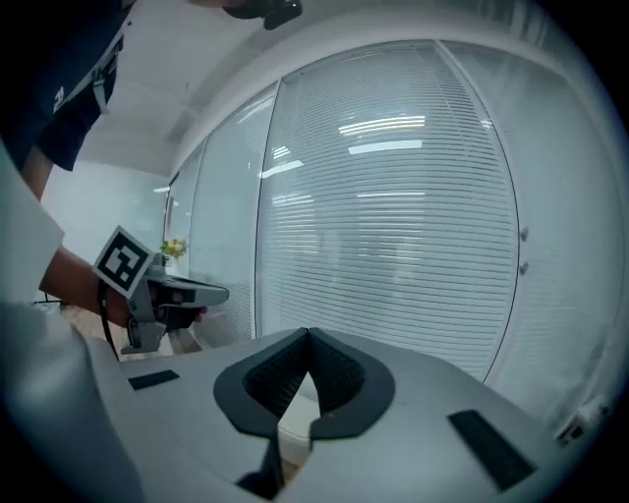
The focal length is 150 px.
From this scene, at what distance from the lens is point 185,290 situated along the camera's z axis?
167mm
